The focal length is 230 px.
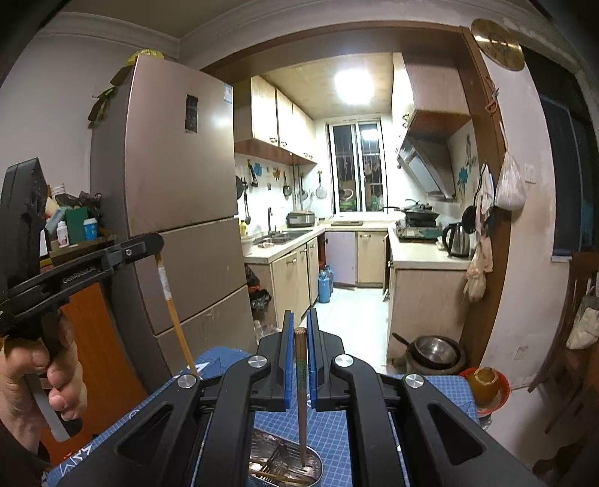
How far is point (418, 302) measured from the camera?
48.48 inches

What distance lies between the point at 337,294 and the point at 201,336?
6.908ft

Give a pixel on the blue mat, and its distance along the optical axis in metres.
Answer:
(333,431), 0.358 metres

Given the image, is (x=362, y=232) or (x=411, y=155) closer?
(x=411, y=155)

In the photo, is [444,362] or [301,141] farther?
[301,141]

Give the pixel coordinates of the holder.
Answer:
[316, 464]

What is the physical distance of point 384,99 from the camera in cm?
208.9

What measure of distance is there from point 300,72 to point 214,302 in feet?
6.43

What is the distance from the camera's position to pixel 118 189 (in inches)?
22.80

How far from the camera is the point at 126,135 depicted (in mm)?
507

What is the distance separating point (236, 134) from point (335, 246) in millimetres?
1749

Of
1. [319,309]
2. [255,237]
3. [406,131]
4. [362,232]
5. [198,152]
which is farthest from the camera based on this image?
[362,232]

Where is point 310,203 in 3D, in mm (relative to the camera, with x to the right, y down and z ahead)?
(159, -720, 3216)

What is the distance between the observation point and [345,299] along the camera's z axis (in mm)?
2598

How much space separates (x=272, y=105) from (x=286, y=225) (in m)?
1.59

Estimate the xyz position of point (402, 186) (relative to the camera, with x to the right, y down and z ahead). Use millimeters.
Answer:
(1366, -902, 2751)

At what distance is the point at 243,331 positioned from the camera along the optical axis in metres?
1.12

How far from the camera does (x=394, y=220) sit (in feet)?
9.38

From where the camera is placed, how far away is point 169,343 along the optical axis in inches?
28.05
